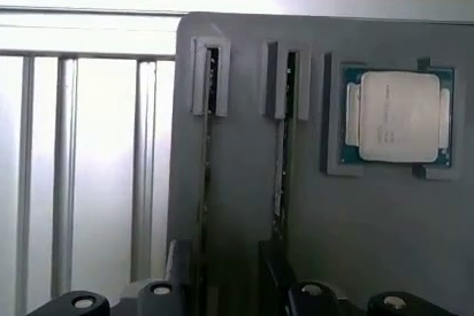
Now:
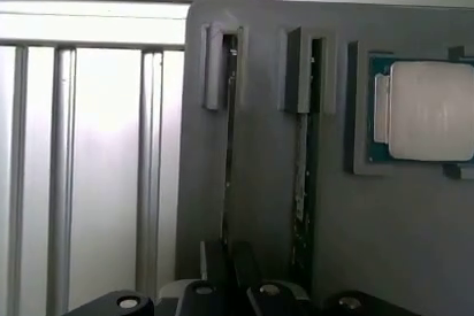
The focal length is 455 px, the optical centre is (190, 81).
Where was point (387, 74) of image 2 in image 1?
[358, 83]
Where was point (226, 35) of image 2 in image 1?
[209, 48]
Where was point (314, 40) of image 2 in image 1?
[290, 53]
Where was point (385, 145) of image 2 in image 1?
[356, 148]
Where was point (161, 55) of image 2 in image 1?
[155, 64]
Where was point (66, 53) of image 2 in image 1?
[68, 62]
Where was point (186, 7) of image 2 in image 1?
[177, 21]
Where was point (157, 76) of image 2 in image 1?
[151, 83]
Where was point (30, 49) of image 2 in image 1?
[36, 59]
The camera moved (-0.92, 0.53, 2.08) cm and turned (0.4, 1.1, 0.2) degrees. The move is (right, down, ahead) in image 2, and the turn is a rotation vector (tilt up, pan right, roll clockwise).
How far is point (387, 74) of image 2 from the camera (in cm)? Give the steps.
Same point in image 1: (358, 83)
Lens distortion: small
With the camera's turn undone = (358, 83) rotated by (-0.4, -1.1, -0.2) degrees = (348, 86)
Parallax in x = 348 - 387 = -39 px
Pixels from centre = 348 - 190 = 158 px
Depth = (focal length * move right - pixels from centre * move ahead) / parallax = (455 * (-0.92) - 158 * 2.08) / (-39) = (-418.6 - 328.64) / (-39) = -747.24 / (-39) = 19.2 cm
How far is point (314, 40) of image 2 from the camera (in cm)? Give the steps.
Same point in image 1: (290, 53)
Lens distortion: small
With the camera's turn undone = (290, 53) rotated by (-0.4, -1.1, -0.2) degrees = (281, 56)
Parallax in x = 281 - 314 = -33 px
Pixels from centre = 281 - 190 = 91 px
Depth = (focal length * move right - pixels from centre * move ahead) / parallax = (455 * (-0.92) - 91 * 2.08) / (-33) = (-418.6 - 189.28) / (-33) = -607.88 / (-33) = 18.4 cm
